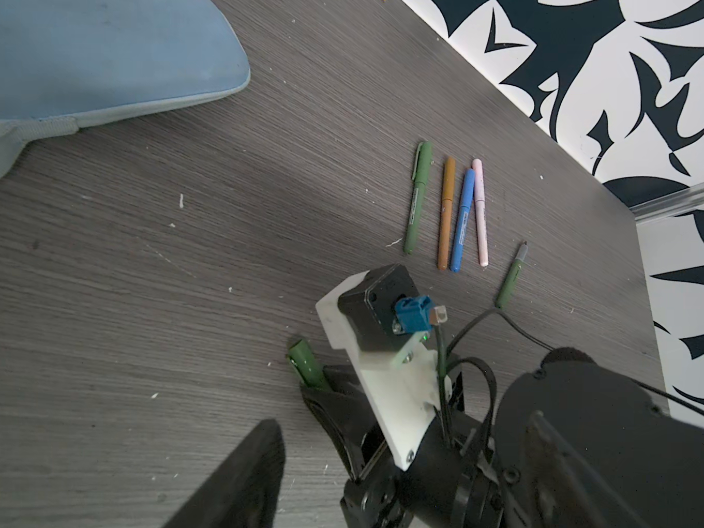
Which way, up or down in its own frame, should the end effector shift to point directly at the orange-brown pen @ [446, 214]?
down
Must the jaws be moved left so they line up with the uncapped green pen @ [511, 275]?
nope
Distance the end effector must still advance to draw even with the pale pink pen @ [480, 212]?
35.9 cm
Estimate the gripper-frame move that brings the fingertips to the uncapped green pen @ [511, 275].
right: 15.4 cm, down: 15.5 cm and forward: 33.0 cm
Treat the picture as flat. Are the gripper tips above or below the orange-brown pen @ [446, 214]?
below
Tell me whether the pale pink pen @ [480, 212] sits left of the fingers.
nope
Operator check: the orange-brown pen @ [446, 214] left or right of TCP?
right
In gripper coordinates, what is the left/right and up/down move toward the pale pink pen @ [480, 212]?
right: 11.2 cm and down: 8.2 cm
